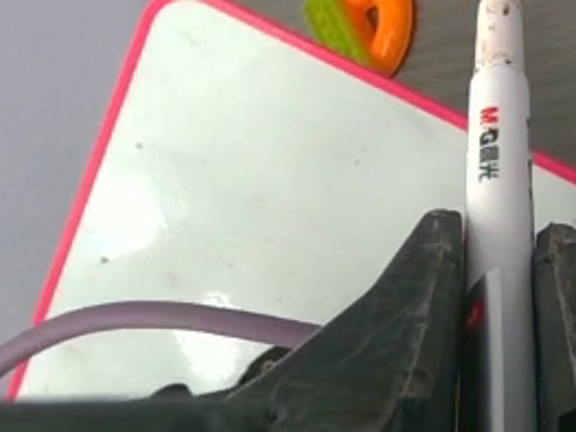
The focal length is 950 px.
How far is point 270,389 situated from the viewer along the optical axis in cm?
8.7

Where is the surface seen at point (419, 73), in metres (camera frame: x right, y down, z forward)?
(0.092, -0.100, 0.664)

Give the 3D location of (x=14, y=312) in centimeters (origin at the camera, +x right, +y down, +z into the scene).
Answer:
(-26.5, 9.4, 106.1)

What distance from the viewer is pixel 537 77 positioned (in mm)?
564

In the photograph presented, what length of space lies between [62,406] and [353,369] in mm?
54

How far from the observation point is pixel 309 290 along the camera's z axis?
0.516 metres

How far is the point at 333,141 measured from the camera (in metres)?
0.476

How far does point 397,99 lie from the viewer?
0.457 metres

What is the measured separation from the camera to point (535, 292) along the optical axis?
4.74 inches

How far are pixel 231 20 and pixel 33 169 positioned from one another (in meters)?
0.648

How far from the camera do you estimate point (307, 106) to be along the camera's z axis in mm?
472

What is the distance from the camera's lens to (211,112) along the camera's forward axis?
1.599 feet

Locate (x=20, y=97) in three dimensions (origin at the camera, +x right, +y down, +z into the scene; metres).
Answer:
(-0.267, -0.125, 1.063)

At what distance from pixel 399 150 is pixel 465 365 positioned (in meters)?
0.355

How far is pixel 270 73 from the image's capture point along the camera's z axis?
18.48 inches

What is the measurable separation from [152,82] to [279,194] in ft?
0.271

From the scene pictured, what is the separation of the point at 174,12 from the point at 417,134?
129mm

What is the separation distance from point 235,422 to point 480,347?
8.0cm
